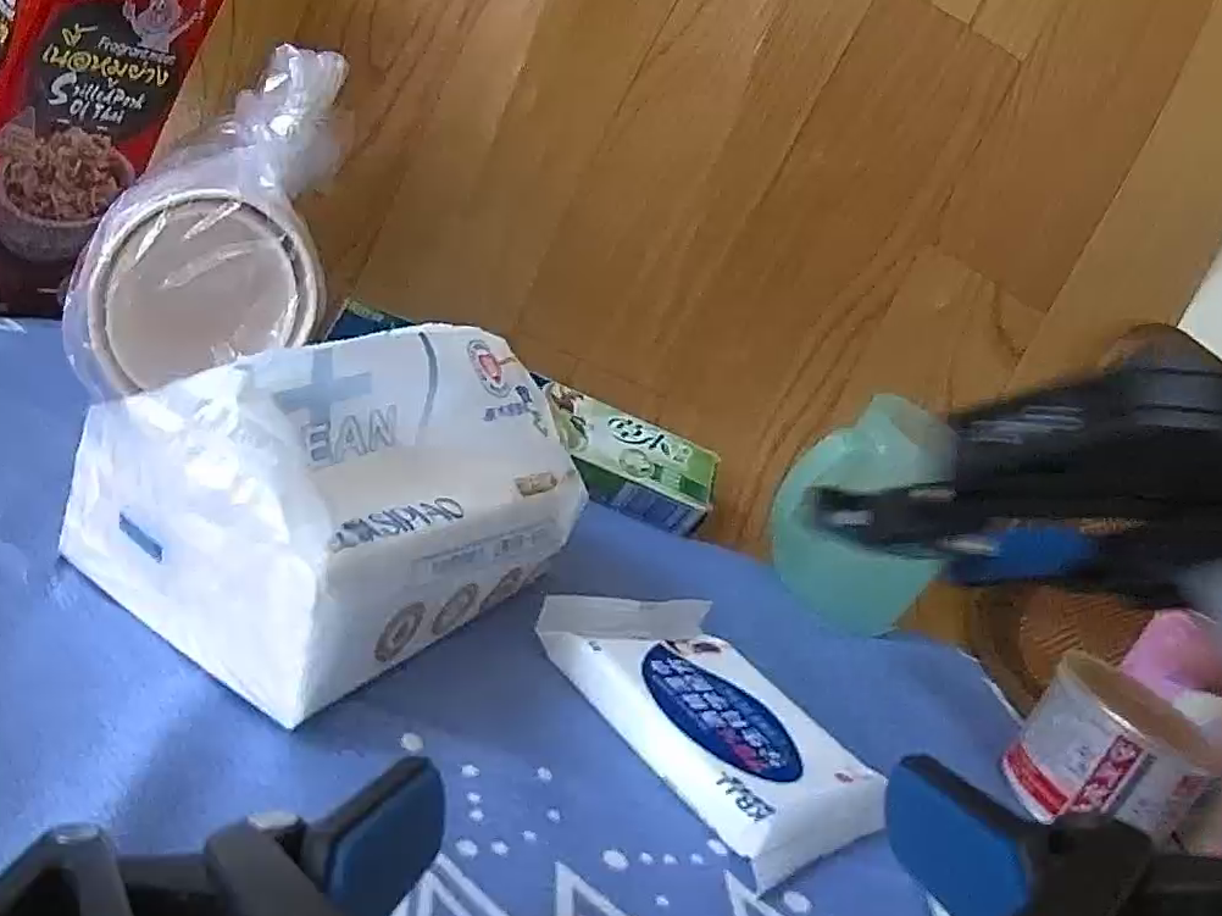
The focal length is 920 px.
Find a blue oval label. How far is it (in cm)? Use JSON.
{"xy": [726, 721], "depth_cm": 26.7}
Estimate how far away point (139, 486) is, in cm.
18.3
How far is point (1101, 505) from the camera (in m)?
0.202
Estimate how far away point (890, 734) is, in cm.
34.5
